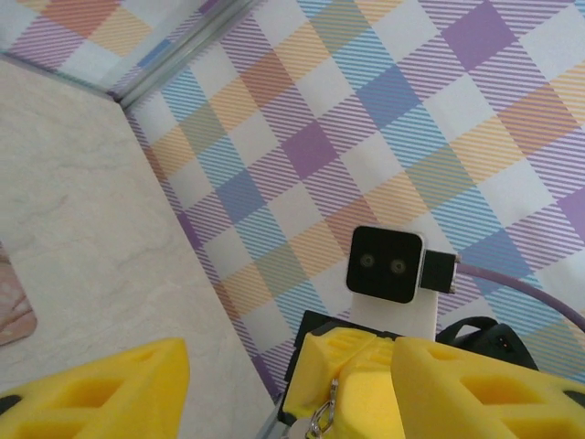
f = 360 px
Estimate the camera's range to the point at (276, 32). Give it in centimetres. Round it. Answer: 73 centimetres.
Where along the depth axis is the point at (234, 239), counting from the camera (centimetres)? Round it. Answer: 77 centimetres.
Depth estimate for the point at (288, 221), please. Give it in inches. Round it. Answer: 29 inches.
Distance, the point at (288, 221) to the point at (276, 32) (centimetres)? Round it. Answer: 39 centimetres.
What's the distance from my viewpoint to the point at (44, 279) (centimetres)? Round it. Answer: 42 centimetres.
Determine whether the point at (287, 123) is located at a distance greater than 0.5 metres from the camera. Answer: Yep.
